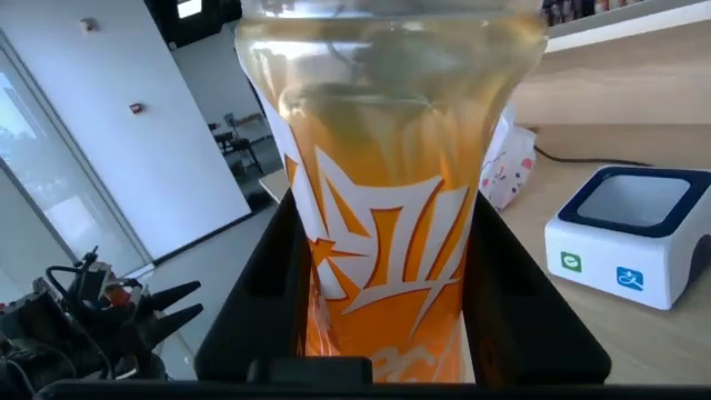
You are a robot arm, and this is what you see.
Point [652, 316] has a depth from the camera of 29.5 cm.
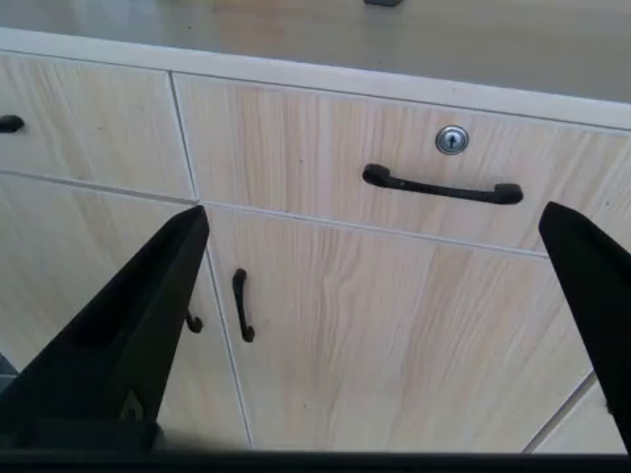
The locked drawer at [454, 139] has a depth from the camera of 30.2 cm.
